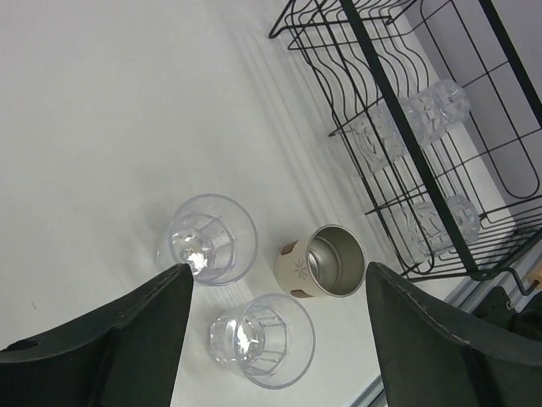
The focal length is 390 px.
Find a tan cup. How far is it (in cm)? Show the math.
Location: (324, 263)
Endpoints: (275, 262), (364, 260)
Apparent size = √((364 − 275)² + (262 − 260)²) = 89 px
Real size ≈ 10.2 cm
Depth = focal length × real size ÷ apparent size = 390 × 10.2 ÷ 89 = 44.7 cm
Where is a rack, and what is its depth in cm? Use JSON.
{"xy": [433, 40], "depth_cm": 70.6}
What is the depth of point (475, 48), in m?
0.657
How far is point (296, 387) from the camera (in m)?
0.447
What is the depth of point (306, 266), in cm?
40.1
